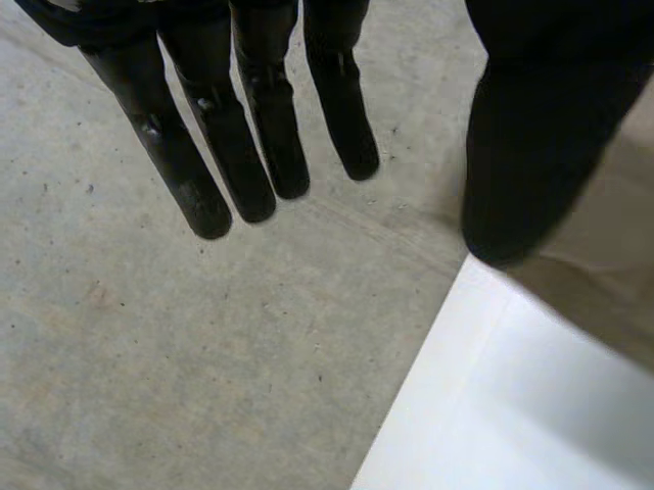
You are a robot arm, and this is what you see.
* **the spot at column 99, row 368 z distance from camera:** 514 mm
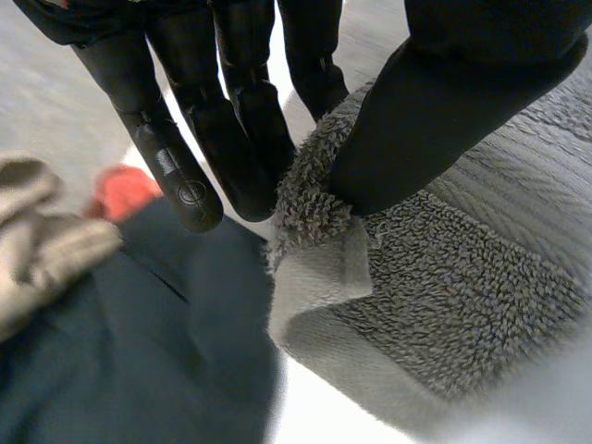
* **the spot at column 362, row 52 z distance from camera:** 296 mm
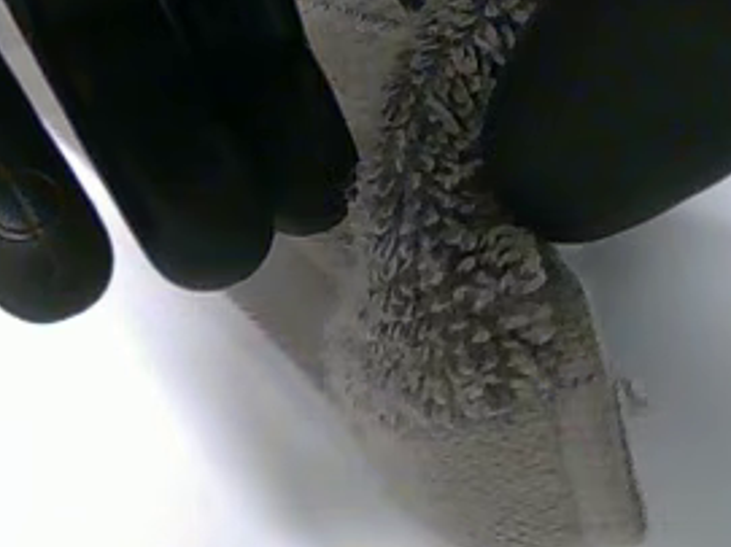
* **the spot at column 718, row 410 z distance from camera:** 180 mm
